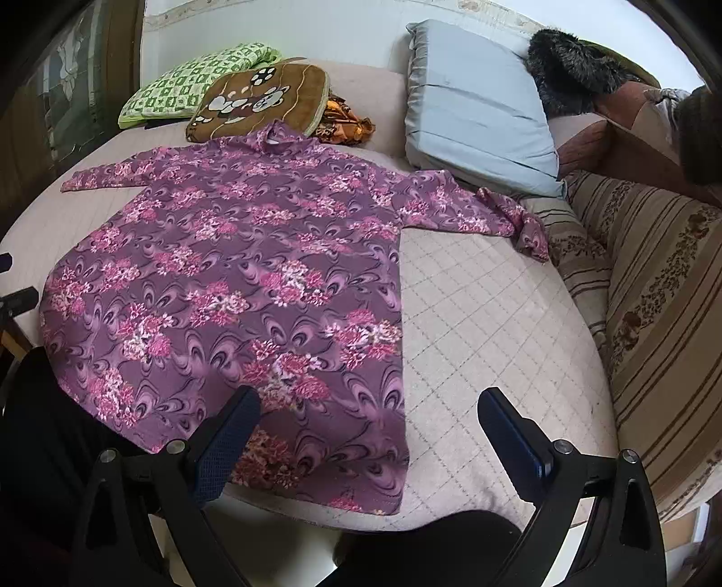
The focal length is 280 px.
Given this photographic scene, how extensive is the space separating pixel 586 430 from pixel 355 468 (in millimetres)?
293

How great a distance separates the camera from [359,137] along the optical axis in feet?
1.847

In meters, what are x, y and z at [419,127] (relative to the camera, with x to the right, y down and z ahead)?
(0.105, -0.349, 0.443)

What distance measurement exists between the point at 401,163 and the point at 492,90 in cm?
30.5

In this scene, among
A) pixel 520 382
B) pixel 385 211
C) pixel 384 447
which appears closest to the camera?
pixel 384 447

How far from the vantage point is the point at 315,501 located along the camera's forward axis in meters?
0.164

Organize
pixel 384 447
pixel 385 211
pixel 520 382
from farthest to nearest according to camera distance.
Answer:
pixel 385 211, pixel 520 382, pixel 384 447

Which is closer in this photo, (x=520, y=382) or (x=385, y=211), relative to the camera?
(x=520, y=382)

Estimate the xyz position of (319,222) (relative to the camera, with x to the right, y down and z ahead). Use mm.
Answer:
(-58, -110, 337)

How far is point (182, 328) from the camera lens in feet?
0.678

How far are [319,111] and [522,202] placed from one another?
49.2 cm

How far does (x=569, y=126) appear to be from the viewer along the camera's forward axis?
45.9cm

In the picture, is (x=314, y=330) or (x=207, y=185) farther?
(x=207, y=185)

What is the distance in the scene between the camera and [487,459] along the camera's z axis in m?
0.207

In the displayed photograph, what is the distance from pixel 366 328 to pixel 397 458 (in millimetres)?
118

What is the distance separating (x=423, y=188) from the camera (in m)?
0.439

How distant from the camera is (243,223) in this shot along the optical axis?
304mm

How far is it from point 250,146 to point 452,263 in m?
0.407

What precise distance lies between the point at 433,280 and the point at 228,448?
297 mm

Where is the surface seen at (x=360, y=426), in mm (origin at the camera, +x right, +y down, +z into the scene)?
(-3, 88, 197)

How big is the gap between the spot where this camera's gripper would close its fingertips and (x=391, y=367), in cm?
10.8

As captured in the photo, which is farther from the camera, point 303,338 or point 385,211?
point 385,211

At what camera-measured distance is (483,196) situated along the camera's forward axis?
50.6cm

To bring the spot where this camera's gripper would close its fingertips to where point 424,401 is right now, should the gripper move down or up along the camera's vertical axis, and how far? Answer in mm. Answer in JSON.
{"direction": "down", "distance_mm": 45}

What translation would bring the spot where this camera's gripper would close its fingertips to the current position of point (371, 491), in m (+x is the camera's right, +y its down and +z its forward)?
(0.004, 0.097, 0.042)

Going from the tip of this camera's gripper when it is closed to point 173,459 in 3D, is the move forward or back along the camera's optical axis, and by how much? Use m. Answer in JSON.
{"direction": "back", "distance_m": 0.072}

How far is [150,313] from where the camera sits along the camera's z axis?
205 millimetres
